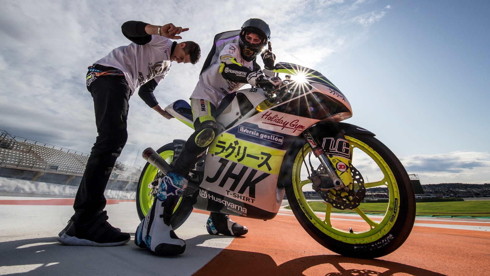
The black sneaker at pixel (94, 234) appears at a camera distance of 121 centimeters.
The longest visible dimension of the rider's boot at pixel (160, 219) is 39 centimeters.
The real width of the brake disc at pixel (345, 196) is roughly 24 centimeters.
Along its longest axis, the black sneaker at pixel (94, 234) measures 33 centimeters.
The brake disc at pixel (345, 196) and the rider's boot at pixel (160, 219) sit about 87 centimeters from each other.
